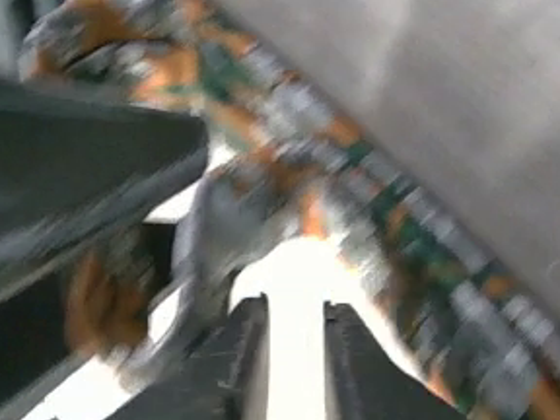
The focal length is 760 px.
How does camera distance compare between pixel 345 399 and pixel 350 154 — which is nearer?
pixel 345 399

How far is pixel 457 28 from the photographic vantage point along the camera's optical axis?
0.110 metres

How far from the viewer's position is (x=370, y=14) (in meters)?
0.124

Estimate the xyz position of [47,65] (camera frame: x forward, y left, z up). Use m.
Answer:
(0.163, 0.049, 0.031)

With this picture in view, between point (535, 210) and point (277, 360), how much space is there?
0.130 metres

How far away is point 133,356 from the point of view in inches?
5.79

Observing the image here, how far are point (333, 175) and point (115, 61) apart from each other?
66 millimetres

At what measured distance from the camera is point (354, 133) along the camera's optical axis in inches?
5.58

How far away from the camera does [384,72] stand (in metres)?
0.128

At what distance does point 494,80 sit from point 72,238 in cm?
6.9

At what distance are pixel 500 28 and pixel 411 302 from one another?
0.174ft

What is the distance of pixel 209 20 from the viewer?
161mm

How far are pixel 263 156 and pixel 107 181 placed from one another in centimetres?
3.4

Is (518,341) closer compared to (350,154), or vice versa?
(518,341)

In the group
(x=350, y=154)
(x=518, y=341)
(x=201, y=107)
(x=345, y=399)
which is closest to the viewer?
(x=345, y=399)

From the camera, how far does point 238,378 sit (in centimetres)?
10.0

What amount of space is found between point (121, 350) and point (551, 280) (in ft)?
0.264

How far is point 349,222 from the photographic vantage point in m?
0.143

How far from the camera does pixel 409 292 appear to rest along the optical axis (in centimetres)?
13.6

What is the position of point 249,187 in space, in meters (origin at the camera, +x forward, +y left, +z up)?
(0.143, 0.006, 0.004)

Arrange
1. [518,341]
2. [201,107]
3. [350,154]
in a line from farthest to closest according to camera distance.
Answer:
[201,107]
[350,154]
[518,341]

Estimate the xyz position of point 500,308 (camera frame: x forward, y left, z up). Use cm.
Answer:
(12.3, -3.6, -1.6)

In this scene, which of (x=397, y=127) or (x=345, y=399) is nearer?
(x=345, y=399)
